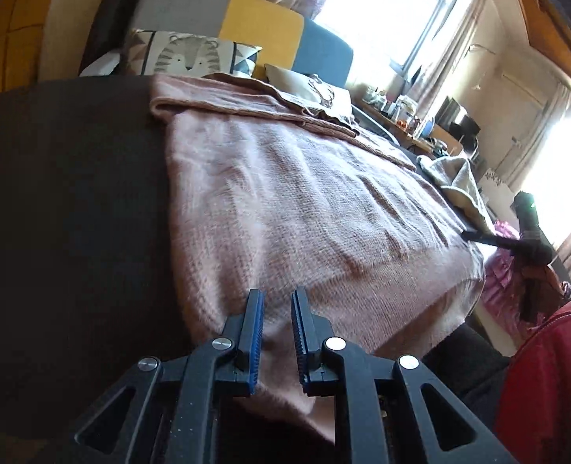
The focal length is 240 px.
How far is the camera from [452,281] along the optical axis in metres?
0.225

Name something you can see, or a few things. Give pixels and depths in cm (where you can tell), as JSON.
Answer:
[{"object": "pink knitted sweater", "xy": [297, 193], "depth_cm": 20.0}, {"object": "dark bed cover", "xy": [60, 209]}, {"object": "red garment", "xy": [553, 366]}, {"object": "cluttered desk", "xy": [415, 118], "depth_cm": 146.1}, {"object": "cream garment", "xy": [459, 181], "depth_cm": 63.1}]

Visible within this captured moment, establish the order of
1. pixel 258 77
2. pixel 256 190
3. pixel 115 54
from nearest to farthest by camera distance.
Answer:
pixel 256 190
pixel 115 54
pixel 258 77

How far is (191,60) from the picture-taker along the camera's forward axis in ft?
2.107

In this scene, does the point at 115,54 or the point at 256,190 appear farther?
the point at 115,54

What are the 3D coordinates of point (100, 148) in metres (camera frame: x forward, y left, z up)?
(0.171, 0.174, 0.081)

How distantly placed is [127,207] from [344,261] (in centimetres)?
15.5

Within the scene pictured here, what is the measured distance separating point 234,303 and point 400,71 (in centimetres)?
218.5

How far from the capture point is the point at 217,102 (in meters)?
0.293

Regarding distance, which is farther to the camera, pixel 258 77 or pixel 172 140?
pixel 258 77

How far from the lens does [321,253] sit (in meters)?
0.157

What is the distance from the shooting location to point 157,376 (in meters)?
0.059

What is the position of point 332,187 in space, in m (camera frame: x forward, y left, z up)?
(0.237, -0.047, 0.044)

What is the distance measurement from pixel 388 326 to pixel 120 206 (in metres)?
0.201

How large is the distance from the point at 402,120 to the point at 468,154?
1.470 meters

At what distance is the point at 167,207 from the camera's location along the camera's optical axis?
0.160m

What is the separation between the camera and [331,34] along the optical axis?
928mm

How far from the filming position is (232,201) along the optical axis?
0.159 meters
